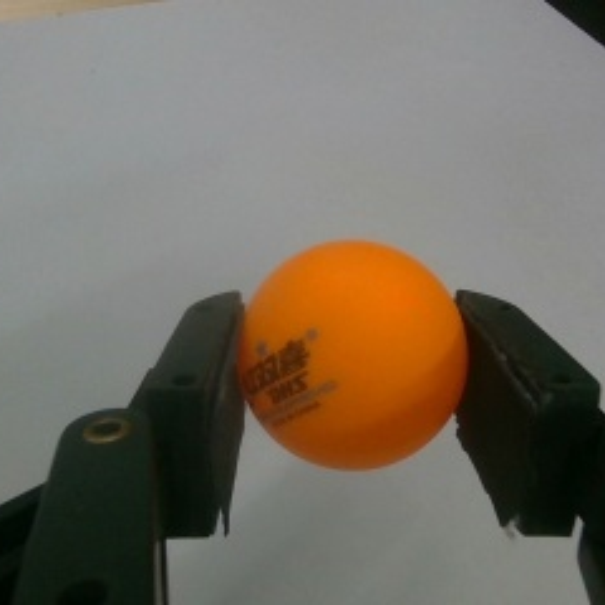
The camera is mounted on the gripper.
<question>What's the distance from my viewpoint to the orange ball at (351, 344)? Roughly is fine. Spell it out.</question>
<answer>Three inches</answer>
